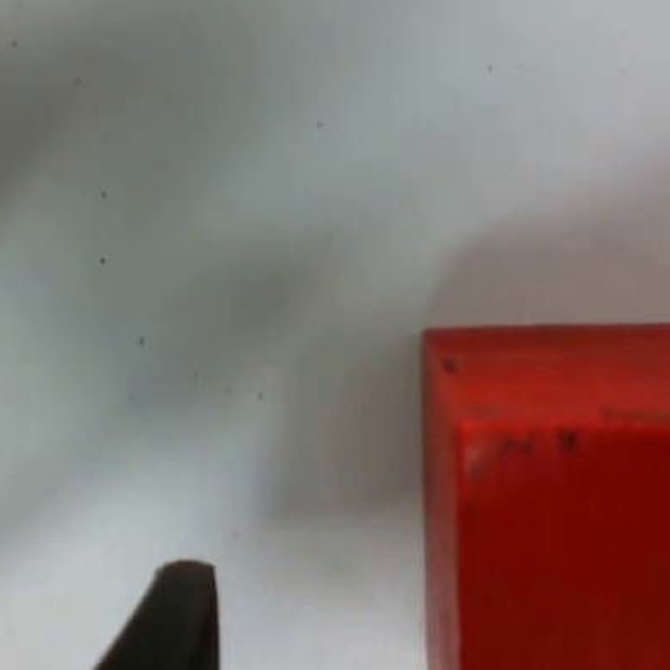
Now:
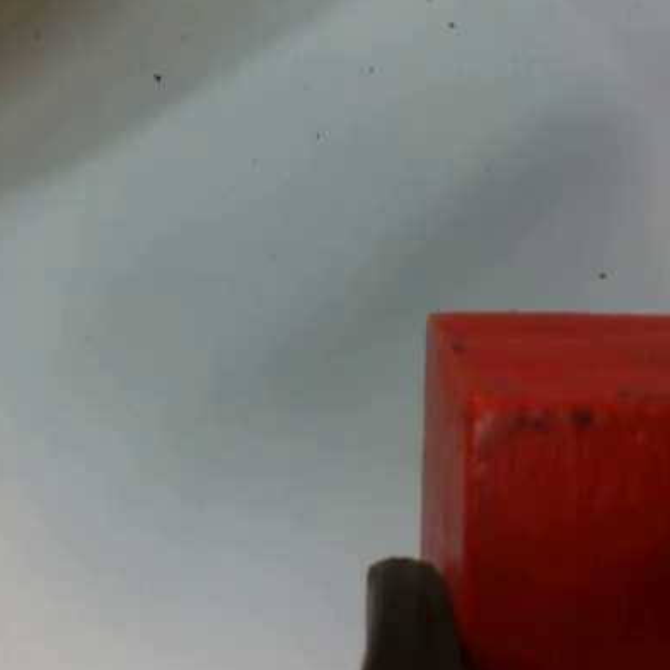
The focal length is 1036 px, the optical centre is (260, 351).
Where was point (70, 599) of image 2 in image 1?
[3, 572]
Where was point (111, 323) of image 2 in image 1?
[47, 17]
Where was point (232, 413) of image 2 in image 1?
[312, 216]
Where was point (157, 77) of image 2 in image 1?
out of view
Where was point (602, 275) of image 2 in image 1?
out of view
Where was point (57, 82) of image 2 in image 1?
out of view
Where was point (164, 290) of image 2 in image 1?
out of view
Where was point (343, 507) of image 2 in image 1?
hidden
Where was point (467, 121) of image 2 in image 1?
out of view
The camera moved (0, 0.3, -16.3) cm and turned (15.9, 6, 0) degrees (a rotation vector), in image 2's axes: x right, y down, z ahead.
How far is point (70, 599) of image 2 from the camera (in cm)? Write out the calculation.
Same point in image 1: (3, 572)
Lens distortion: small
With the camera's turn undone = (3, 572) rotated by (-15.9, -6, 0) degrees = (-152, 915)
Parallax in y = 915 − 599 = 316 px
Pixels from centre = 915 − 351 = 564 px
Depth = (focal length × move down − pixels from centre × move ahead) / parallax = (1036 × 0.3 − 564 × (-16.3)) / 316 = (310.8 − (-9193.2)) / 316 = 9504 / 316 = 30.1 cm
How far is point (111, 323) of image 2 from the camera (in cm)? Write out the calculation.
Same point in image 1: (47, 17)
Lens distortion: small
With the camera's turn undone = (47, 17) rotated by (-15.9, -6, 0) degrees = (-56, 311)
Parallax in x = -56 − 111 = -167 px
Pixels from centre = -56 − 260 = -316 px
Depth = (focal length × move right − pixels from centre × move ahead) / parallax = (1036 × 0 − (-316) × (-16.3)) / (-167) = (0 − 5150.8) / (-167) = -5150.8 / (-167) = 30.8 cm
